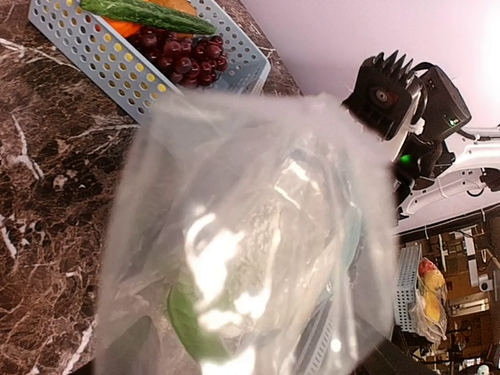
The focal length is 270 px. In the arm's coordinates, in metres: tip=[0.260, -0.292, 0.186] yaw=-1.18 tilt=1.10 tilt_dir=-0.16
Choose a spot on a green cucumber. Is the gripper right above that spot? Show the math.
Green cucumber: at (141, 12)
Going straight down, the gripper lands at: (110, 310)
Error right in the image ≈ -0.064 m (as if seen from straight overhead; perspective puts the point's pixel right of the landing spot)
Error up in the image ≈ 0.260 m
Image right, in the arm's axes = (cos(yaw), sin(yaw)) = (cos(-1.18), sin(-1.18)) = (0.381, -0.925)
Image up, in the arm's axes = (-sin(yaw), cos(yaw)) = (0.925, 0.381)
Move = error right * image right + error up * image up = -0.064 * (0.381, -0.925) + 0.260 * (0.925, 0.381) = (0.216, 0.158) m
Target = tip + move = (0.260, -0.292) + (0.216, 0.158) = (0.476, -0.134) m
Distance to move = sqrt(0.216^2 + 0.158^2) = 0.268 m
Lined up (within 0.02 m)? 0.268 >= 0.02, so no
